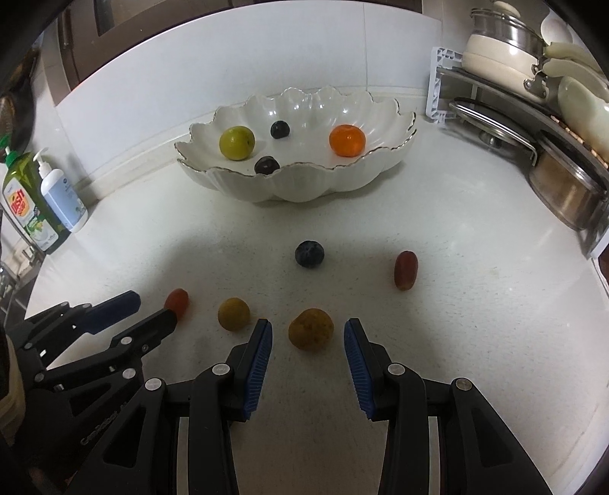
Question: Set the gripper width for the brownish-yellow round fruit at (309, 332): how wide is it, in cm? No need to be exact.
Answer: About 3 cm

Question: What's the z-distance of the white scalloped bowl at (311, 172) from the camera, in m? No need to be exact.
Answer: About 0.16 m

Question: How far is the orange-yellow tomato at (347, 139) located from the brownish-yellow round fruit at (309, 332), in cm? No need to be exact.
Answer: About 22 cm

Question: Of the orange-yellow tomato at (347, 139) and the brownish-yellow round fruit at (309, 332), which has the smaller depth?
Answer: The brownish-yellow round fruit

